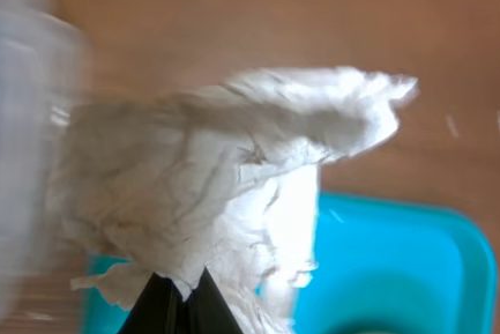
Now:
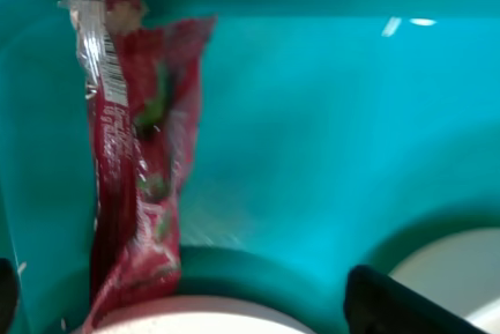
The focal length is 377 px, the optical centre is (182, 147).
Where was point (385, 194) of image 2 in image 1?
[322, 303]
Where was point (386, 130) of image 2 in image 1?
[321, 264]
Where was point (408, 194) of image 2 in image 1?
[335, 304]
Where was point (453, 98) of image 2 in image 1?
[354, 251]
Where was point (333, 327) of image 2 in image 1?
out of view
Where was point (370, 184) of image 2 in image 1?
[314, 295]
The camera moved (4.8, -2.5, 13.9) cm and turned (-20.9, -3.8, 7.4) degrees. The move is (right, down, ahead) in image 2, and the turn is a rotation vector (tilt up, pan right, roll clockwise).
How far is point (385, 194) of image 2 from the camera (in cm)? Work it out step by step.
In image 1: (322, 303)
Lens distortion: small
Corrected for the turn = (322, 303) rotated by (20.9, 3.8, -7.4) degrees = (350, 140)
Disparity in y = 140 - 194 = -54 px
Pixels from centre = 140 - 147 = -7 px
Depth = (focal length * move down - pixels from centre * move ahead) / disparity = (377 * (-2.5) - (-7) * 13.9) / (-54) = (-942.5 - (-97.3)) / (-54) = -845.2 / (-54) = 15.7 cm
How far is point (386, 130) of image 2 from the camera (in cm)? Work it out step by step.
In image 1: (321, 264)
Lens distortion: small
Corrected for the turn = (321, 264) rotated by (20.9, 3.8, -7.4) degrees = (350, 104)
Disparity in x = 350 - 386 = -36 px
Pixels from centre = 350 - 182 = 168 px
Depth = (focal length * move right - pixels from centre * move ahead) / disparity = (377 * 4.8 - 168 * 13.9) / (-36) = (1809.6 - 2335.2) / (-36) = -525.6 / (-36) = 14.6 cm
